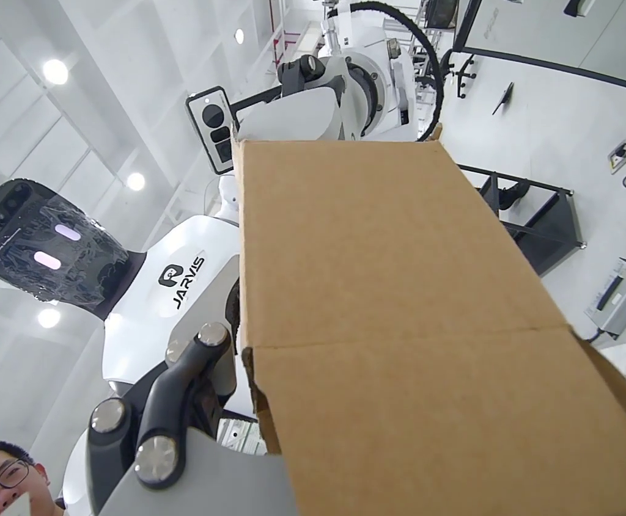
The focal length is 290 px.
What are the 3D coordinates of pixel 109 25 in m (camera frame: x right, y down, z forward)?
(-2.631, -3.043, 3.458)

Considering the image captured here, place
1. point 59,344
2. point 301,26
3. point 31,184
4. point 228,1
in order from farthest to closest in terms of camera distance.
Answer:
point 301,26
point 228,1
point 59,344
point 31,184

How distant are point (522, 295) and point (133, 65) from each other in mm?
5313

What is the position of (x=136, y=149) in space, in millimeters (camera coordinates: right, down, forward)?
(-2610, -1591, 4092)

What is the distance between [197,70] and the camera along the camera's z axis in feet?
15.417

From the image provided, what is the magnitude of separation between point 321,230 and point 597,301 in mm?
1541

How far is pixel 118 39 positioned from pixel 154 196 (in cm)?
215.8

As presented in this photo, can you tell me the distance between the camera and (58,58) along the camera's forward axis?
3218 millimetres

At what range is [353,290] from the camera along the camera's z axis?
75 millimetres

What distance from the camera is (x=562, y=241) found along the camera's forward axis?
4.791ft

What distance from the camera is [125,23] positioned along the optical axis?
363.6 cm

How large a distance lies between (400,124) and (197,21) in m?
5.981

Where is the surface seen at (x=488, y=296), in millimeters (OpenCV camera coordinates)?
(44, 10, 78)

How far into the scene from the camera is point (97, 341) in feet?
13.876

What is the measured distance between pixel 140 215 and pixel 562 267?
15.830 ft

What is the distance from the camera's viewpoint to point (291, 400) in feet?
0.187

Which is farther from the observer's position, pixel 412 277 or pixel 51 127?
pixel 51 127

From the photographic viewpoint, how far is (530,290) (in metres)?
0.081

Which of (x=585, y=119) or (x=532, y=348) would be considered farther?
(x=585, y=119)

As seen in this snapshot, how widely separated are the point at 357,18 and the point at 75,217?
1.499 feet

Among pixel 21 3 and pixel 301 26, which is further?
pixel 301 26

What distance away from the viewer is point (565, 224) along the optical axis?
4.975 feet

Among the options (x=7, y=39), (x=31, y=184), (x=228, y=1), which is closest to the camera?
(x=31, y=184)
